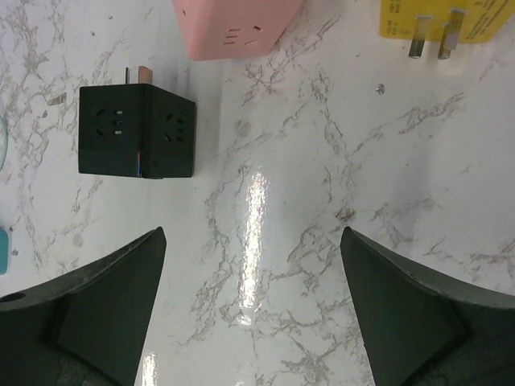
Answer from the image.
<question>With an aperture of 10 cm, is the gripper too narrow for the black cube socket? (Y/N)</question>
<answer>N</answer>
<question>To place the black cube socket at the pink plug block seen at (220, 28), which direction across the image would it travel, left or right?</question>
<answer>right</answer>
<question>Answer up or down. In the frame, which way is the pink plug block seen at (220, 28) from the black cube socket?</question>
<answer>up</answer>
